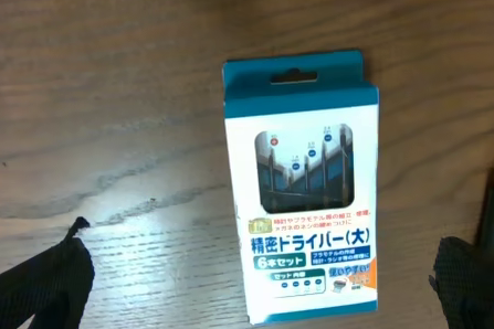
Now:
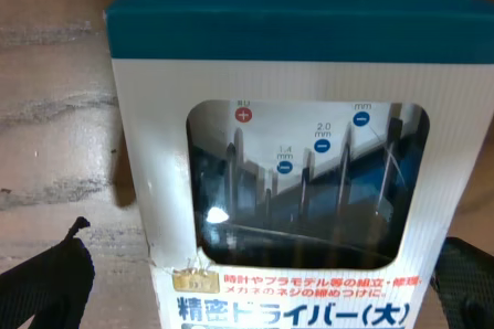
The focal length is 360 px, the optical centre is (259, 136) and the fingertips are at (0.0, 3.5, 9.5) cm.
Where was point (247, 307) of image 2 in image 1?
[286, 239]
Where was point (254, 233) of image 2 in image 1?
[285, 197]
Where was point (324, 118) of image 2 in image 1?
[310, 139]
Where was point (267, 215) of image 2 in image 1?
[290, 190]
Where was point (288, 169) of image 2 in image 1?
[298, 167]
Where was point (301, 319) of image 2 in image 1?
[315, 244]
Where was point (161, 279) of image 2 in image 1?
[243, 227]
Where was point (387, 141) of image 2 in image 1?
[341, 147]
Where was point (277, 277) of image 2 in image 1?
[300, 217]
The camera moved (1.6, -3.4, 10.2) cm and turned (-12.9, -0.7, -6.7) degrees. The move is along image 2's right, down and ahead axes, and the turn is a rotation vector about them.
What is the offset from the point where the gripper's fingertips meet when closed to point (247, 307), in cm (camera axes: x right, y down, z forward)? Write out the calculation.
Same point in image 1: (286, 239)
Lens distortion: small
Without the rotation = (286, 239) rotated by (12.9, 0.7, 6.7) degrees = (282, 158)
Shift in y = 158 - 307 = -149 px
Pixels from centre = 158 - 136 = 22 px
Depth = (focal length × move down - pixels from centre × move ahead) / shift = (360 × (-3.4) - 22 × 10.2) / (-149) = (-1224 - 224.4) / (-149) = -1448.4 / (-149) = 9.7 cm
Right of the camera = (x - centre x) × depth / focal length = (247 - 259) × 9.7 / 360 = -0.3 cm
Down from the camera = (y - centre y) × depth / focal length = (307 - 136) × 9.7 / 360 = 4.6 cm
From the fingertips = (right, down, depth) - fingertips = (-0.3, 4.6, 9.7) - (0.0, 3.5, 9.5) = (-0.3, 1.1, 0.2) cm
If I closed now, would that point be between the fingertips? maybe
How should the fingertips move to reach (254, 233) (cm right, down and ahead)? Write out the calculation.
Same point in image 1: (285, 197)
Lens distortion: small
Without the rotation = (285, 197) rotated by (12.9, 0.7, 6.7) degrees = (287, 118)
Shift in y = 118 - 233 = -115 px
Pixels from centre = 118 - 136 = -18 px
Depth = (focal length × move down - pixels from centre × move ahead) / shift = (360 × (-3.4) - (-18) × 10.2) / (-115) = (-1224 - (-183.6)) / (-115) = -1040.4 / (-115) = 9.0 cm
Right of the camera = (x - centre x) × depth / focal length = (254 - 259) × 9.0 / 360 = -0.1 cm
Down from the camera = (y - centre y) × depth / focal length = (233 - 136) × 9.0 / 360 = 2.4 cm
From the fingertips = (right, down, depth) - fingertips = (-0.1, 2.4, 9.0) - (0.0, 3.5, 9.5) = (-0.1, -1.1, -0.5) cm
If I closed now, would that point be between the fingertips? maybe
